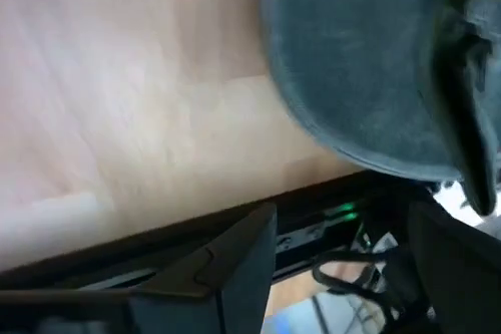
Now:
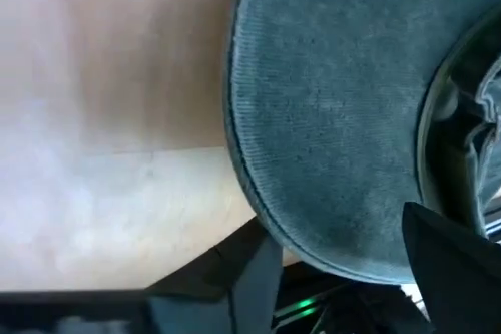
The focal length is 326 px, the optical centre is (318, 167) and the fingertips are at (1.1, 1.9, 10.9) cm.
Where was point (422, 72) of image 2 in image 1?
[420, 0]
